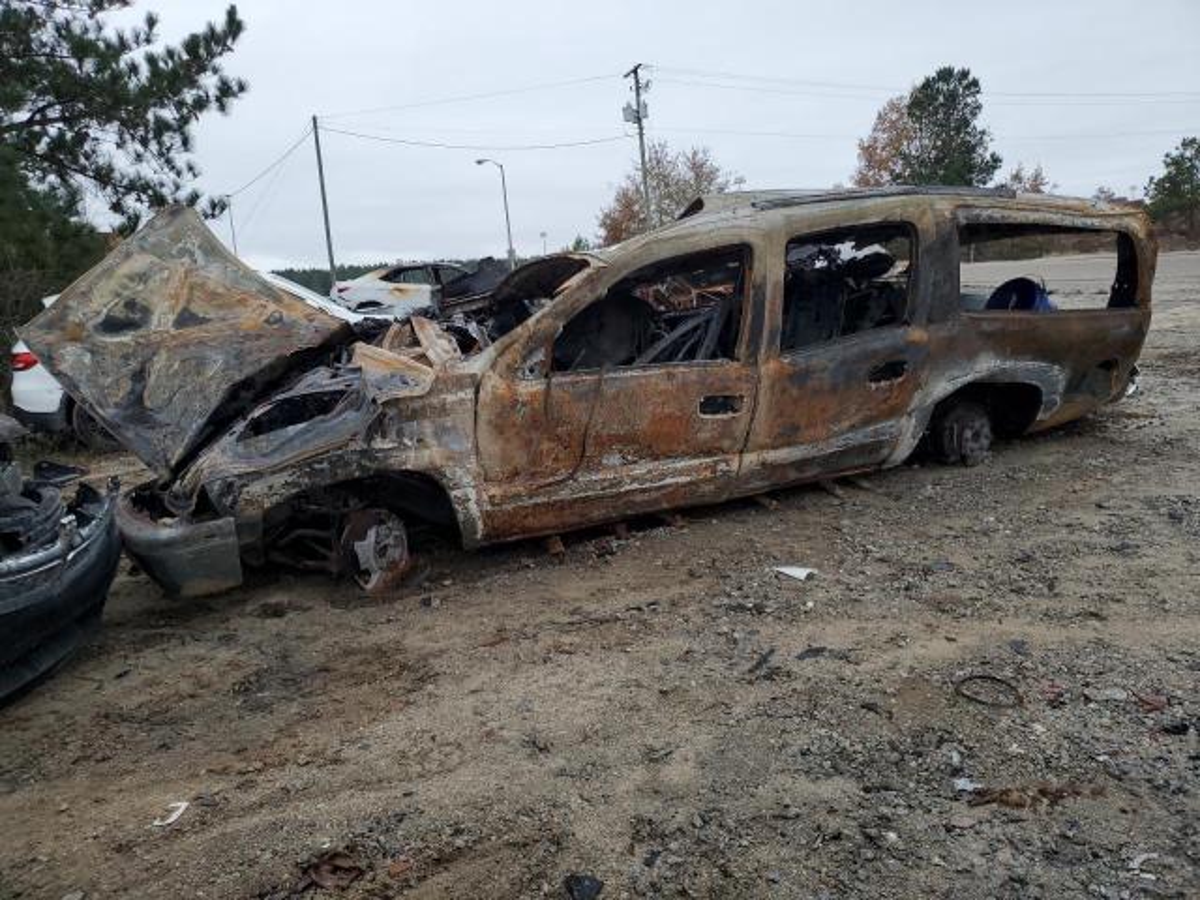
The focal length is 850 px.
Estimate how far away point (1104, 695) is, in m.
2.781
